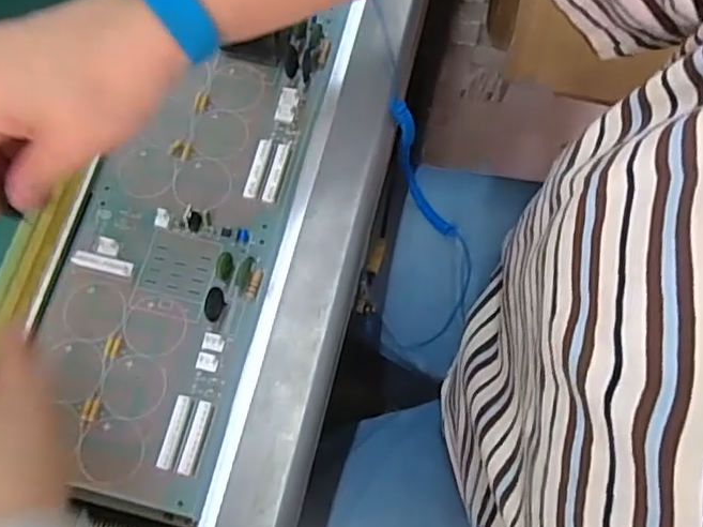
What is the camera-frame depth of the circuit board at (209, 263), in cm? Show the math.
Edges: (339, 10), (177, 515)
Actual size across the line of sight ≈ 31.8 cm
Apparent size = √((339 - 177)² + (515 - 10)²) = 530 px
Focal length ≈ 650 px
Depth = focal length × actual size / apparent size = 650 × 31.8 / 530 = 39.0 cm
